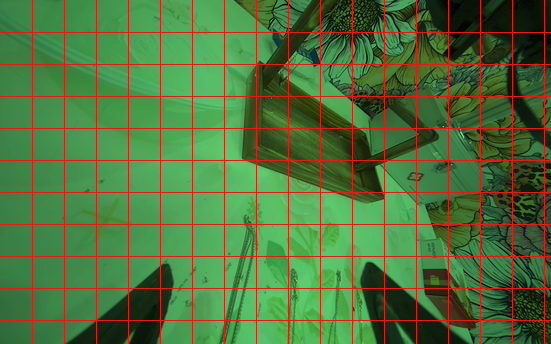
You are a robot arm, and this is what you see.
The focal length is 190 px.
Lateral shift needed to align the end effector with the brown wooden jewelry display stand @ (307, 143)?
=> Right: 2.7 inches
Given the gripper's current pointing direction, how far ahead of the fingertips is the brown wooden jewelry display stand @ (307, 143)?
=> 10.8 inches
